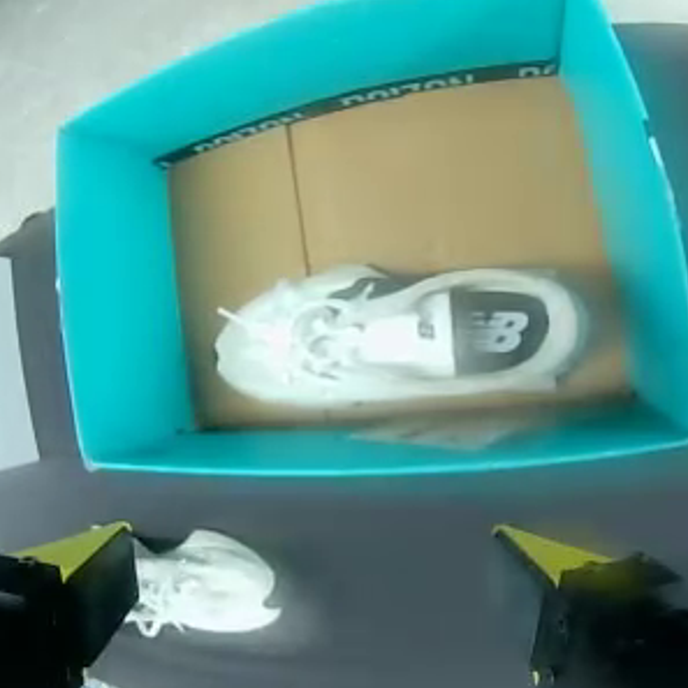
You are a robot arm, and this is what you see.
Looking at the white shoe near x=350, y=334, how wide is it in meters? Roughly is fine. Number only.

0.08

